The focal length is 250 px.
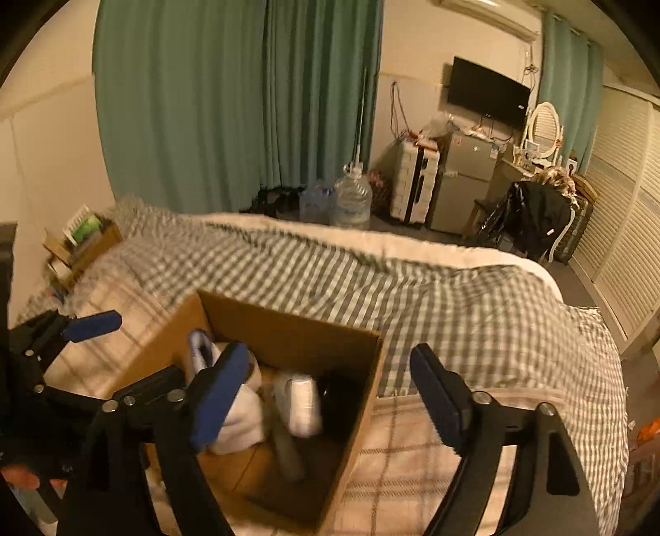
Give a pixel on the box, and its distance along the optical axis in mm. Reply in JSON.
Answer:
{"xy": [289, 330], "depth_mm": 257}

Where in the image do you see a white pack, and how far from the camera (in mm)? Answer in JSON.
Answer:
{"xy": [303, 404], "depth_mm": 208}

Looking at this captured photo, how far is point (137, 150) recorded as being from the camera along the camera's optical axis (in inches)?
28.61

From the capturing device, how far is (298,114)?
6.040 ft

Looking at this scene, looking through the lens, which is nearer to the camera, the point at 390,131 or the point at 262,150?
the point at 390,131

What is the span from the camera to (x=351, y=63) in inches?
59.10

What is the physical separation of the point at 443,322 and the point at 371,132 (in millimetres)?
2004

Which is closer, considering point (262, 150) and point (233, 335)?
point (233, 335)

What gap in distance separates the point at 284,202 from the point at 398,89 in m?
1.351

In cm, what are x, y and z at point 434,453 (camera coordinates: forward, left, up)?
(19.3, -10.4, -17.6)

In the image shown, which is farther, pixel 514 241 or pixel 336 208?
pixel 336 208

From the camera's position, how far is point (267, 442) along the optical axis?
0.229 m

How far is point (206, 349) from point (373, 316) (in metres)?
0.236

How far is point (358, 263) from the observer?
0.474m

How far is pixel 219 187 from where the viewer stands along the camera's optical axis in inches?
58.83

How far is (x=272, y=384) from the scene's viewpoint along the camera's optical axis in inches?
11.22

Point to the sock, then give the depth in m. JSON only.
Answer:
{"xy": [243, 408], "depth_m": 0.214}

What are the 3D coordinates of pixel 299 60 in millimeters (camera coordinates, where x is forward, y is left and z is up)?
(1513, 249, 1769)

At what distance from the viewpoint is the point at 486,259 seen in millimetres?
591

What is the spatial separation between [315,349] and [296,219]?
172.2cm
